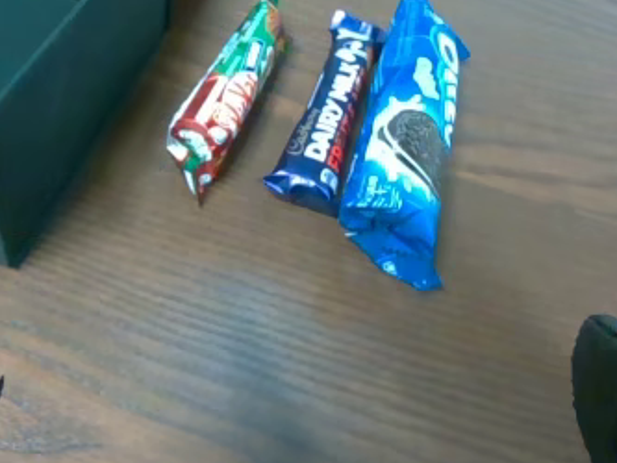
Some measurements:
> Which direction, left or right, would the Oreo packet at (391, 206) need to go to end up on the other side of the green-and-red packet at (214, 112) as seen by the camera? Format: JSON
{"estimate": "left"}
> Moving the green-and-red packet at (214, 112) the greatest distance sideways to touch a side border, which border, right or left, would it touch? Format: JSON
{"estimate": "right"}
